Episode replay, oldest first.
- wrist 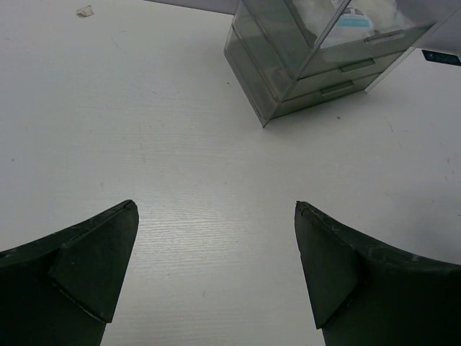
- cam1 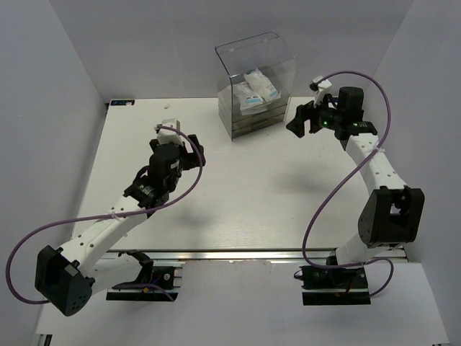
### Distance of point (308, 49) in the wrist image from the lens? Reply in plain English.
Point (308, 49) in the wrist image is at a depth of 0.323 meters.

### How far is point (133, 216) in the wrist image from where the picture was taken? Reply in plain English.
From the look of it, point (133, 216) in the wrist image is 0.144 meters from the camera.

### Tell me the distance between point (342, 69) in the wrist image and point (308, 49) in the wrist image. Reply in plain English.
Point (308, 49) in the wrist image lies at a distance from point (342, 69) in the wrist image of about 0.106 meters.

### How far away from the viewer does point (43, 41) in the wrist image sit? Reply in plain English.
Point (43, 41) in the wrist image sits 0.427 meters from the camera.

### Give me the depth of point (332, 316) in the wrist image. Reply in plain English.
The depth of point (332, 316) in the wrist image is 0.096 meters.

